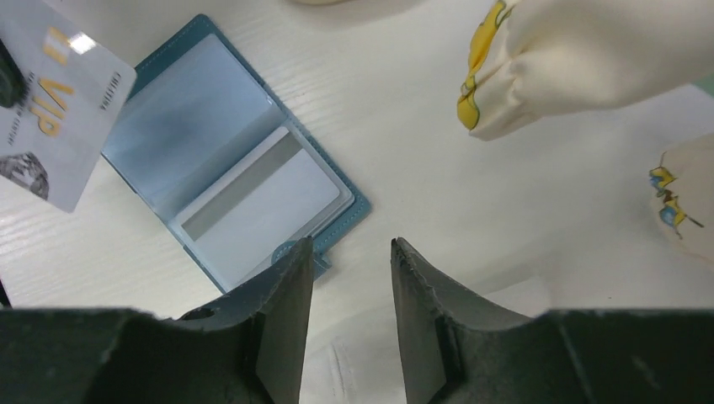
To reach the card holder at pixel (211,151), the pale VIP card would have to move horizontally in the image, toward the right.
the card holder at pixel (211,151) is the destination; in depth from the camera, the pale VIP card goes farther
